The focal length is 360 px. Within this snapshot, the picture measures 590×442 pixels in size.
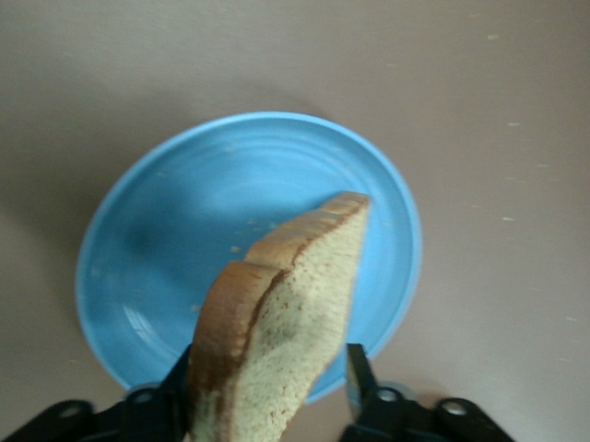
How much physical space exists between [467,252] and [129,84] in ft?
0.885

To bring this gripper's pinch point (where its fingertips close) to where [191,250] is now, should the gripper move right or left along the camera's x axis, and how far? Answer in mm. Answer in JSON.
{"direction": "left", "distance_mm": 52}

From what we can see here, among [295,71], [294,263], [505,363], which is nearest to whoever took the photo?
[294,263]

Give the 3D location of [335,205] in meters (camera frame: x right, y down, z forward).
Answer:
(0.020, -0.010, 0.192)

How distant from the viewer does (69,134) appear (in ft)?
0.569

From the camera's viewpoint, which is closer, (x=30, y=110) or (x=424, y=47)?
(x=30, y=110)

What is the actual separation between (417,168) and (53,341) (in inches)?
9.96

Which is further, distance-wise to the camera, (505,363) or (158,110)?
(505,363)

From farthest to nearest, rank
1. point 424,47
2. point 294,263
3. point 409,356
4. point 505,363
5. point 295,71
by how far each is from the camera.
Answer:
point 505,363 > point 409,356 > point 424,47 > point 295,71 > point 294,263

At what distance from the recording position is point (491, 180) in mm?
274

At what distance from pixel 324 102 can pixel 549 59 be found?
0.176m

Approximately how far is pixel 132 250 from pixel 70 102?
7.9 centimetres

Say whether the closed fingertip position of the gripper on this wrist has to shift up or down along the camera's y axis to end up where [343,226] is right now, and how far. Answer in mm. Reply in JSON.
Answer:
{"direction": "up", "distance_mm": 61}

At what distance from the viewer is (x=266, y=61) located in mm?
191

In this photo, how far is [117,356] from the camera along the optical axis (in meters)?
0.200

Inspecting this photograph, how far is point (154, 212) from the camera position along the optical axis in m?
0.191

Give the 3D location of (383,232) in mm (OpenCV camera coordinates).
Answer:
(56, 5, 235)

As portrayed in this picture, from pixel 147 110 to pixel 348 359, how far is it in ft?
0.502

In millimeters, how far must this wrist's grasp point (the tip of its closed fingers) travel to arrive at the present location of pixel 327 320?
30

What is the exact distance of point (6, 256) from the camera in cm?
18.3

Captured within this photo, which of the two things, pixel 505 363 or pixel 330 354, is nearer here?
pixel 330 354

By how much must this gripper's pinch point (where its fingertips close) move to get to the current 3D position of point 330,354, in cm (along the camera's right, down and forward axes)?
(2.7, 0.5, 2.1)

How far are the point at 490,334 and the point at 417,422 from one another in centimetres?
29.1

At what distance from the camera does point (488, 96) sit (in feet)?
0.806

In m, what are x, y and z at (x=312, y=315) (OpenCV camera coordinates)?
(0.006, 0.039, 0.152)

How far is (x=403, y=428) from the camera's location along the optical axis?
0.337ft

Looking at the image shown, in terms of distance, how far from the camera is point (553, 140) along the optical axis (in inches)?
11.07
